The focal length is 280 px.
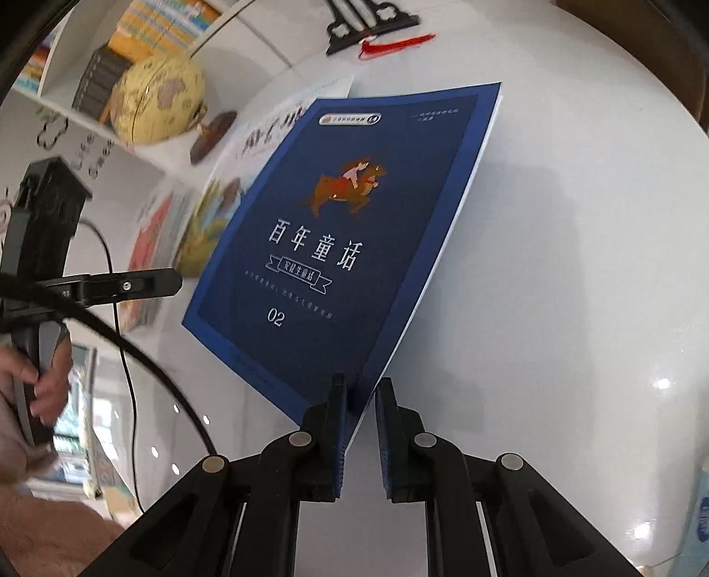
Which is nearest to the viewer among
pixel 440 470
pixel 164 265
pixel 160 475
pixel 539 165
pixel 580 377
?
pixel 440 470

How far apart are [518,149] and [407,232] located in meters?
0.097

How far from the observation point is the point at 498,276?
0.404 ft

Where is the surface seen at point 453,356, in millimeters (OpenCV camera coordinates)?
(45, 31, 121)

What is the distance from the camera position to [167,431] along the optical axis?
0.753 feet

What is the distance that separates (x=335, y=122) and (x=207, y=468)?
0.701 feet

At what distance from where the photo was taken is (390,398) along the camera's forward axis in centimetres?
9.8

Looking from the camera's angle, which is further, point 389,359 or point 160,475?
point 160,475

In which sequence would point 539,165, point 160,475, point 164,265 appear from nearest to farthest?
1. point 539,165
2. point 160,475
3. point 164,265

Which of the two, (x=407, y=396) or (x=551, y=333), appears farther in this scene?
(x=407, y=396)

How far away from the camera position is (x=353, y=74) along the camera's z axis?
0.268 meters

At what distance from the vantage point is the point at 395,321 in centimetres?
11.7

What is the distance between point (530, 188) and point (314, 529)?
231 millimetres

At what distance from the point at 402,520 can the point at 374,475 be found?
0.029 meters

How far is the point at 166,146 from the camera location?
56.4 cm

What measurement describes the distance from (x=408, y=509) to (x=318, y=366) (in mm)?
86

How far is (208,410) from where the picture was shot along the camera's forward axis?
199 mm

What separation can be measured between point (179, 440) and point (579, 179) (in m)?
0.382

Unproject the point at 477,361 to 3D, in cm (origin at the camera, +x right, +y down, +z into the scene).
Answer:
(5.5, 3.2, 11.5)

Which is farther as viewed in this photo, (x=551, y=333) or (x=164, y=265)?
(x=164, y=265)

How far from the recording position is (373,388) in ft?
0.371

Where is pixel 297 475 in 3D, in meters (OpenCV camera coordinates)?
(-0.016, 0.049, 0.062)

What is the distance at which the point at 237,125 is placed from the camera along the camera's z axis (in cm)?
41.1
